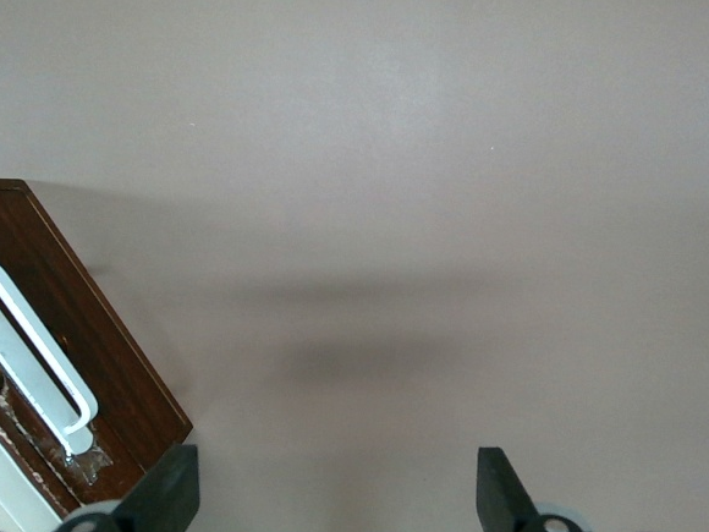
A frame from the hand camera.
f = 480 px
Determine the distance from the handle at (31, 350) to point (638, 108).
66.6 cm
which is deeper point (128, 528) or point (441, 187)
point (441, 187)
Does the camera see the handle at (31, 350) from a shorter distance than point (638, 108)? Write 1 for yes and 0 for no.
1
